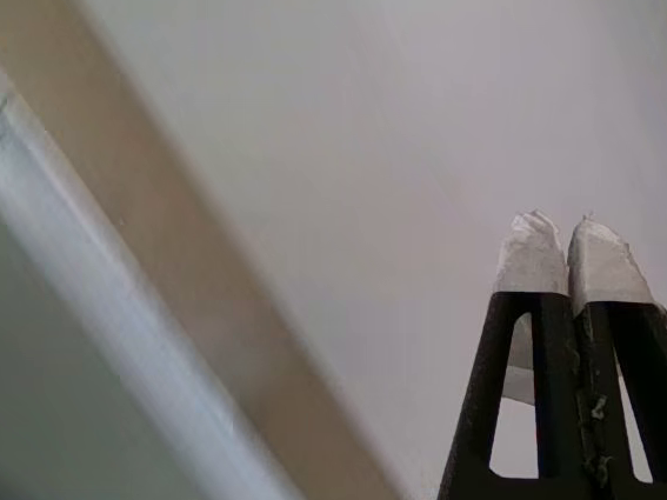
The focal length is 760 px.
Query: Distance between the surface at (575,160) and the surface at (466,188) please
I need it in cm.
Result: Approx. 5.6 cm
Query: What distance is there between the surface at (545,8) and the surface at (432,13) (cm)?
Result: Approx. 5.1 cm
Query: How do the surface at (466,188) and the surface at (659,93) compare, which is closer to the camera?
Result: The surface at (659,93)
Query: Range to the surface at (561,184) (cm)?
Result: Approx. 34.3 cm
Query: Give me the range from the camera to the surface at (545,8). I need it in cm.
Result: Approx. 31.5 cm
